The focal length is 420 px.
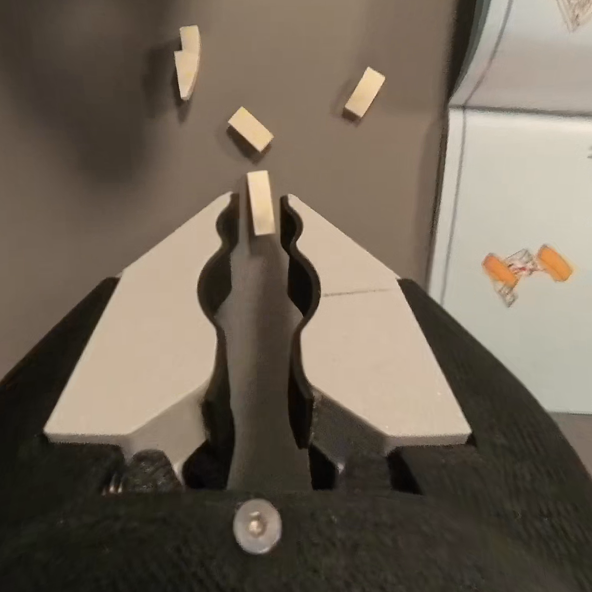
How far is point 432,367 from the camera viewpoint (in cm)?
7.9

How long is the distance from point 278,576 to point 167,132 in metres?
0.146

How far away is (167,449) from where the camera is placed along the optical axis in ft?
0.233

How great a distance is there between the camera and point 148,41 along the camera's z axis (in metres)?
0.141

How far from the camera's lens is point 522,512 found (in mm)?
62

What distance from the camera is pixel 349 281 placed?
0.096 meters

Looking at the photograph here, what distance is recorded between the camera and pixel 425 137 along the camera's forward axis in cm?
16.4

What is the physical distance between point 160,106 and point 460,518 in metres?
0.153

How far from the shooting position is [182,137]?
15.3cm

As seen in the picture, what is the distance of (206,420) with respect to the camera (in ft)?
0.247

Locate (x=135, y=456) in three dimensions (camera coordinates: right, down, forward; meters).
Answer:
(-0.024, 0.023, 0.065)

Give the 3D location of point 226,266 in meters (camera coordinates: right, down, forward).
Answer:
(-0.019, -0.009, 0.109)

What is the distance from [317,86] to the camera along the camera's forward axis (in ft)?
0.502

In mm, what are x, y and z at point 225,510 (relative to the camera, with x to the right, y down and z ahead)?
(-9, 26, 55)

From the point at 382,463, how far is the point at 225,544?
0.96 inches

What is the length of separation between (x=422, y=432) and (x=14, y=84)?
176 mm
